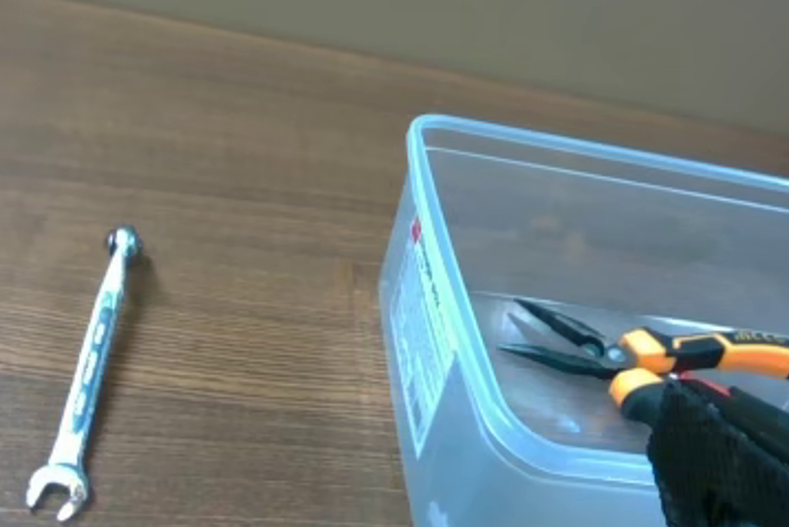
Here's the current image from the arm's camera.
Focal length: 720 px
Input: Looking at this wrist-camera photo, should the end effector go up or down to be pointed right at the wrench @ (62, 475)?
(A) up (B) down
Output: (B) down
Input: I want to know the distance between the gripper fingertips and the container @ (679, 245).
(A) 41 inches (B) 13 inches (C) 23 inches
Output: (B) 13 inches
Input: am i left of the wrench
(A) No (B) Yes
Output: (A) No
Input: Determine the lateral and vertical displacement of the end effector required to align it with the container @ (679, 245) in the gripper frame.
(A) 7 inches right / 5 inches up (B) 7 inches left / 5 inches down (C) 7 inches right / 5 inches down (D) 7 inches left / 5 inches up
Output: (C) 7 inches right / 5 inches down
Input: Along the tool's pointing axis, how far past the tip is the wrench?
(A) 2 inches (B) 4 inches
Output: (B) 4 inches
